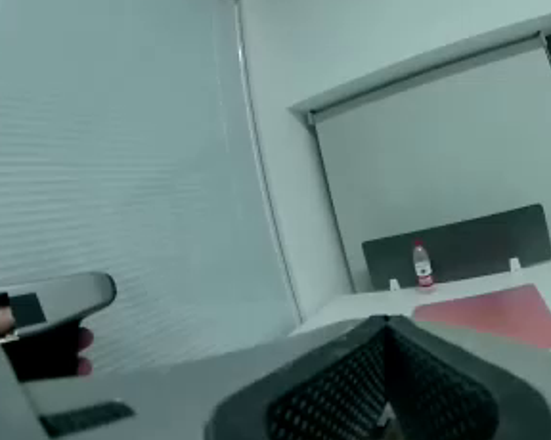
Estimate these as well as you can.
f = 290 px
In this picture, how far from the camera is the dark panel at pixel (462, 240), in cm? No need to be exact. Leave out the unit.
103

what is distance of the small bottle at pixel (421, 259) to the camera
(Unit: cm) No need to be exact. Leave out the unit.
107

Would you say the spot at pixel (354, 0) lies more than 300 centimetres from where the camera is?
no

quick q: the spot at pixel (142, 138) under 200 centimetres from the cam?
yes

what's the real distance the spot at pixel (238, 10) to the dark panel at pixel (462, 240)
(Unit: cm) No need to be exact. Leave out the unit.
162

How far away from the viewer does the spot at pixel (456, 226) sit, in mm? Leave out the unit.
1033

